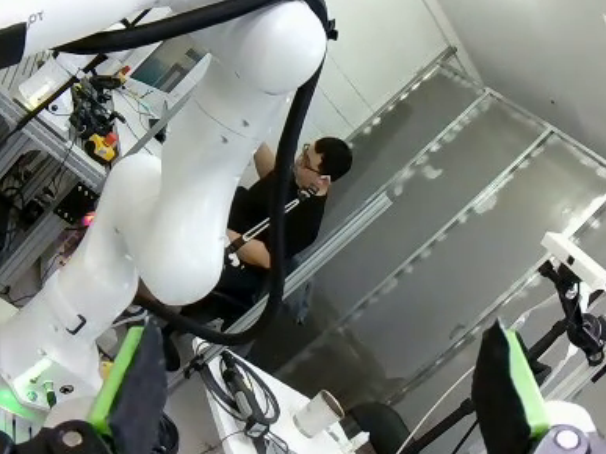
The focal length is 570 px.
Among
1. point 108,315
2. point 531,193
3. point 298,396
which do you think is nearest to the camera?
point 108,315

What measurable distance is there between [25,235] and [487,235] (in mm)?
2281

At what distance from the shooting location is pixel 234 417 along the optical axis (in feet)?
3.572

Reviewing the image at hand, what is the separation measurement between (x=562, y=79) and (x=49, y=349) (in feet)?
9.271

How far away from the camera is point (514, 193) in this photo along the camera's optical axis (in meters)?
3.026

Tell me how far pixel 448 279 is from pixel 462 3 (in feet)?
5.465

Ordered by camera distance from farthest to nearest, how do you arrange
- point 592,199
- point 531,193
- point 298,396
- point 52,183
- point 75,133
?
point 531,193 → point 592,199 → point 52,183 → point 75,133 → point 298,396

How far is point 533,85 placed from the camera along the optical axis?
3.130m

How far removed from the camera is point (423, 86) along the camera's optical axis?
3952mm

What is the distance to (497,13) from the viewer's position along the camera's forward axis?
114.67 inches

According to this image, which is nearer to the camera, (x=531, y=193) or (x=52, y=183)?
(x=52, y=183)

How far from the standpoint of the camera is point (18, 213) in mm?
2152

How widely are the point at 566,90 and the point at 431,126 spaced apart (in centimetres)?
106.4

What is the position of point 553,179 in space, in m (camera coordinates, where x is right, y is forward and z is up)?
(1.376, 2.914, 0.252)

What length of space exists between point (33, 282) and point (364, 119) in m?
2.634

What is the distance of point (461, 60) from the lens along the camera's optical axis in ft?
12.607

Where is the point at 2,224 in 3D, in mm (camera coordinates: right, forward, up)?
(-1216, 2086, 0)

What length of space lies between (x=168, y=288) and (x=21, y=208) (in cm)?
180.1

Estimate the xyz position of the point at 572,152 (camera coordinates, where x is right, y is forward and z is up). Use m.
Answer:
(1.507, 2.921, 0.403)

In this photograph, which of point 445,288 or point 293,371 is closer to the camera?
point 445,288

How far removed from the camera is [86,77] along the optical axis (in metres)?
2.210

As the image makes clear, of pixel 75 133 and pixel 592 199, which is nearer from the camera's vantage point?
pixel 75 133

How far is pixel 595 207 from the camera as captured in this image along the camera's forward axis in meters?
2.555
